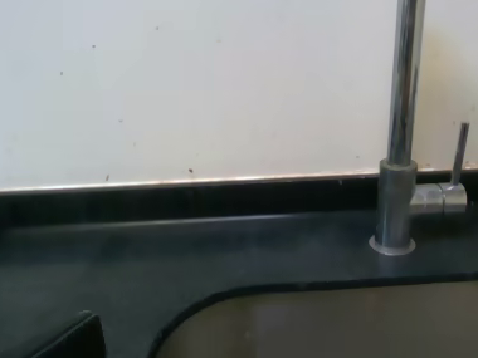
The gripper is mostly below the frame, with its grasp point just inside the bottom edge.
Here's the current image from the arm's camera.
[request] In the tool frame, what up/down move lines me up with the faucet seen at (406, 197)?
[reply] down 11.1 centimeters
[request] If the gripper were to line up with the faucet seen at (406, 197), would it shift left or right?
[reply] right
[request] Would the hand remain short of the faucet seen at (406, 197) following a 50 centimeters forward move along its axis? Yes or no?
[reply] no
